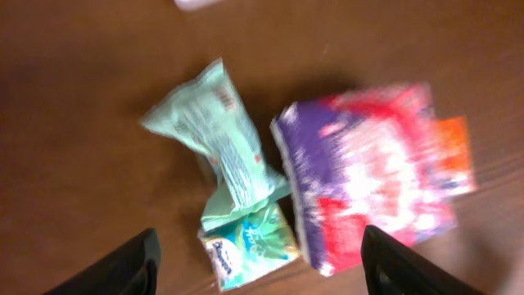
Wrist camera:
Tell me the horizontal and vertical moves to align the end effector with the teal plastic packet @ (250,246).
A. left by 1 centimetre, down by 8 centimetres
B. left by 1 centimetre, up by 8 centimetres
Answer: A.
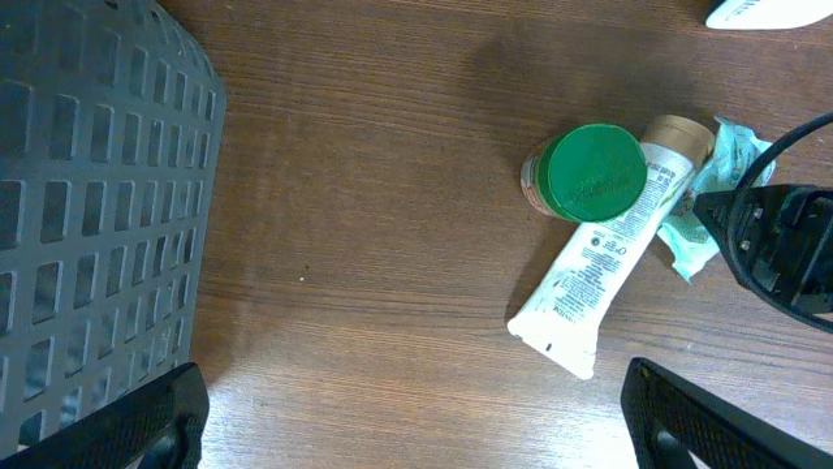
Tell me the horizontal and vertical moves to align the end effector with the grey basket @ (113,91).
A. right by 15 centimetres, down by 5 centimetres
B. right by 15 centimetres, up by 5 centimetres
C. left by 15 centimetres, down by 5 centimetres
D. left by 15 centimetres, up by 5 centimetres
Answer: D.
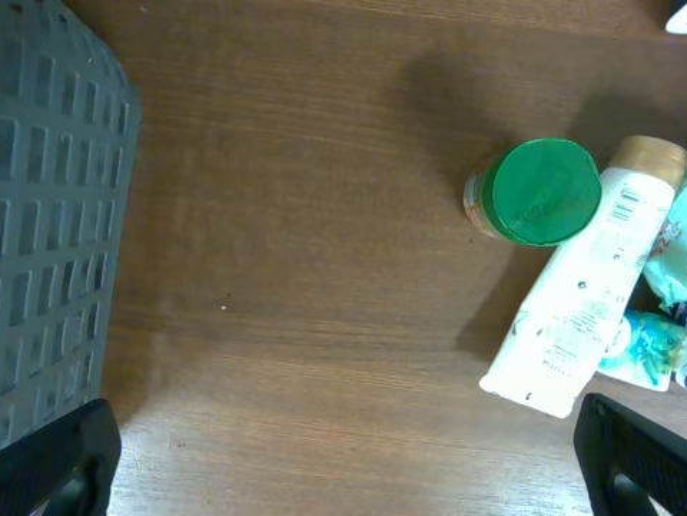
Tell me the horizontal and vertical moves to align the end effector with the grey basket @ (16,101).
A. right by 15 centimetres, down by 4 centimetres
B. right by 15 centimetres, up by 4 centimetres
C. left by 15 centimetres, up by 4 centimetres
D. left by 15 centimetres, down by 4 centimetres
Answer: C.
